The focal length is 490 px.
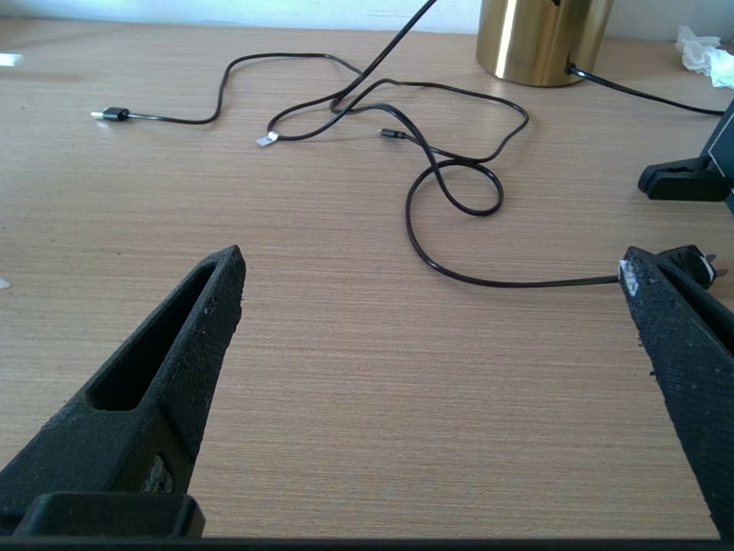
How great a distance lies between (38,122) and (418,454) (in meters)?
0.427

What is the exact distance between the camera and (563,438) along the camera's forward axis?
246 mm

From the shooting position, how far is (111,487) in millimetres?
64

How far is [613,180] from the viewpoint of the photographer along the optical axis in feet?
1.234

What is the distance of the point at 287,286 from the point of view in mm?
314

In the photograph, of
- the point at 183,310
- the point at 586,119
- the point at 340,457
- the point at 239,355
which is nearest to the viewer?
the point at 183,310

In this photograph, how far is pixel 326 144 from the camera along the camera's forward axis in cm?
41.3

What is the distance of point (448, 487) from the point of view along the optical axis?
0.761 feet

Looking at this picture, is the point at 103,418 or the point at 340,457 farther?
the point at 340,457

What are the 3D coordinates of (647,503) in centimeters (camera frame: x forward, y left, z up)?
(22.5, -13.1, -10.7)

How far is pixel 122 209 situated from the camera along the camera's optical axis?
36.5 cm

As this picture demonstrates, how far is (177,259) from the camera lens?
331mm

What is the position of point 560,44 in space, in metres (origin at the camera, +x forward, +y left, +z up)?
(0.433, -0.173, 0.206)

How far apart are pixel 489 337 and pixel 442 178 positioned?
5.76 inches

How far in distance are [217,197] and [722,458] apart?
34.9 centimetres

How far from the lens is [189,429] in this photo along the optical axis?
3.45 inches

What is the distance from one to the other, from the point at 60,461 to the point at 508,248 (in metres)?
0.302

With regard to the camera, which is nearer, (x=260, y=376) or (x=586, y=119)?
(x=260, y=376)

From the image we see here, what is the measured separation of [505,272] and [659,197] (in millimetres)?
147

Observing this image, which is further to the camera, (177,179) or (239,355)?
(177,179)

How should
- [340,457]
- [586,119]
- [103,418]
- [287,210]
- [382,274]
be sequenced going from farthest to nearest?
[586,119]
[287,210]
[382,274]
[340,457]
[103,418]

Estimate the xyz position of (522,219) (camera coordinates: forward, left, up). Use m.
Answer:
(0.350, -0.111, 0.041)

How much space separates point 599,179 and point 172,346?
372 mm
